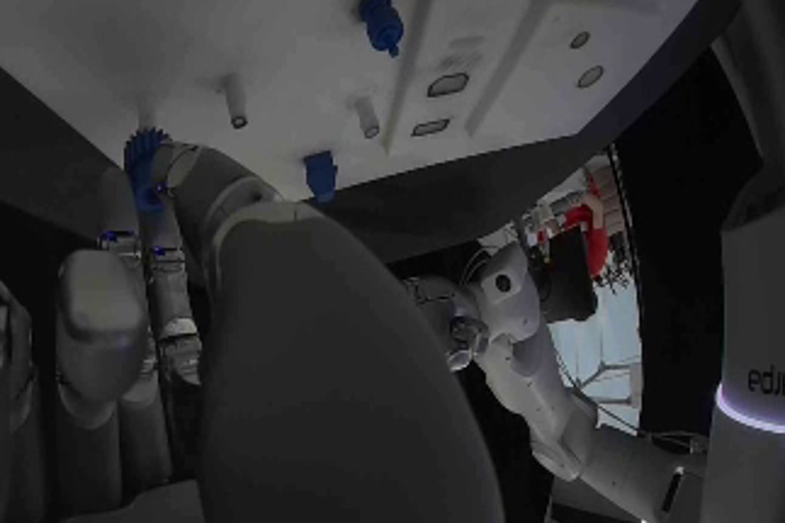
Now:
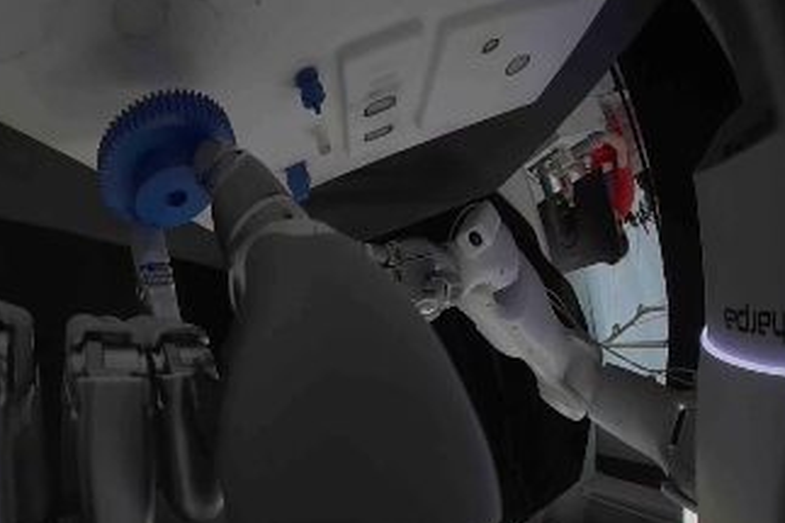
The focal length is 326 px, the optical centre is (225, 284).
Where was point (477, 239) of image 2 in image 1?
[505, 284]
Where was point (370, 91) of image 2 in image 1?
[446, 56]
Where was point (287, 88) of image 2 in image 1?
[347, 17]
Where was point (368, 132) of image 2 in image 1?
[420, 123]
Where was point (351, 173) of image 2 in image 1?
[377, 182]
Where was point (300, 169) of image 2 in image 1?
[325, 160]
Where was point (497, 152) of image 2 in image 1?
[517, 187]
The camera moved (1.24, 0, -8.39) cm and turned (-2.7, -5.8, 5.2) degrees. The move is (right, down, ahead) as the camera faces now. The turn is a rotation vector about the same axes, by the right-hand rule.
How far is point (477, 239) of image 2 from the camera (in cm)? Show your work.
Same point in image 1: (505, 284)
Lens distortion: too large to triangulate
Estimated depth ≈ 32.1 cm
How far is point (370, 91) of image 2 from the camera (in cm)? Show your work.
Same point in image 1: (446, 56)
Lens distortion: too large to triangulate
Estimated depth ≈ 18.9 cm
